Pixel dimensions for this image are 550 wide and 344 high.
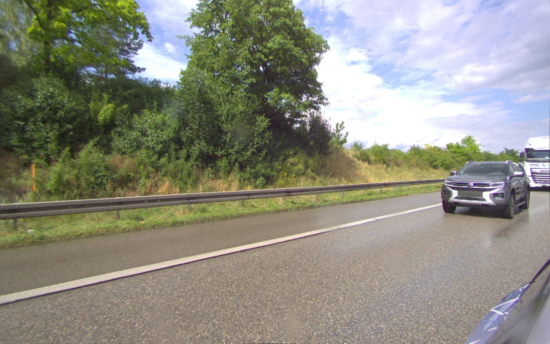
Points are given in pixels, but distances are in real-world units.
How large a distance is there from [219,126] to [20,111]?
7.77m

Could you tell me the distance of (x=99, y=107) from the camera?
1160 centimetres

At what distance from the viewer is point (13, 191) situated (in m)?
8.49

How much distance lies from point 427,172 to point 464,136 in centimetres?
3597

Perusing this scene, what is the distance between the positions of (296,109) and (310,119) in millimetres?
6347

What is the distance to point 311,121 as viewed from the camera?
22.4m

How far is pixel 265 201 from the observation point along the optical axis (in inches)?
436

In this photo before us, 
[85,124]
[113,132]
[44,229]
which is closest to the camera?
[44,229]

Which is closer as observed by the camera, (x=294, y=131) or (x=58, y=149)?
(x=58, y=149)

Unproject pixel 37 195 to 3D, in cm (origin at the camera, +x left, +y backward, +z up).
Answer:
(686, -836, -75)

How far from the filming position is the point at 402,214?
9234 mm

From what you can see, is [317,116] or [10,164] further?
[317,116]

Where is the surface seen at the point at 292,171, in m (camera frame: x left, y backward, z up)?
(-1.25, -16.70, -0.14)

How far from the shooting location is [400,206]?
11.3 metres

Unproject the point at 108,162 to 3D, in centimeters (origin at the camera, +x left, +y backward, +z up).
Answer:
(584, -1019, 20)

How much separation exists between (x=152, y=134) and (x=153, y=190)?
2.72 m

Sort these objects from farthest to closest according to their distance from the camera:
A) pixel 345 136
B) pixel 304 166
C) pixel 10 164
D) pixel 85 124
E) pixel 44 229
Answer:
pixel 345 136, pixel 304 166, pixel 85 124, pixel 10 164, pixel 44 229

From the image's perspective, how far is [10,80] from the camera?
36.6ft

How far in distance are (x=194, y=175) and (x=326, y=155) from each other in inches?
527

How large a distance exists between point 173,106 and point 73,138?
4.15 m

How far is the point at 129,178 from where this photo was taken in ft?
35.3

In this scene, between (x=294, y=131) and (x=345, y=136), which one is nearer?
(x=294, y=131)

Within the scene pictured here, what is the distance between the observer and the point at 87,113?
446 inches
